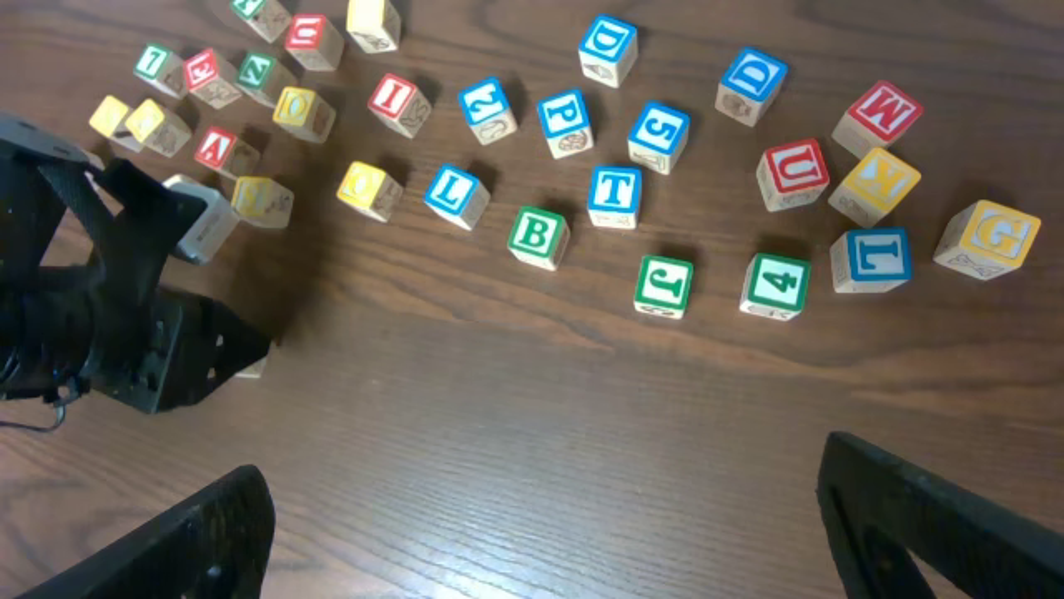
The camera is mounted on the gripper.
Query: Shifting my gaze from the pale block located at [371, 192] to the green cube located at [662, 288] in this shot, do my eyes move right or left?
Result: right
Query: Which image half, right or left, should the arm drop a lid in so it is on the other side from the pale block located at [371, 192]?
Result: right
Query: Which of the pale block located at [371, 192] or the green cube located at [662, 288] sits with a smaller gap to the image's lower border?
Result: the green cube
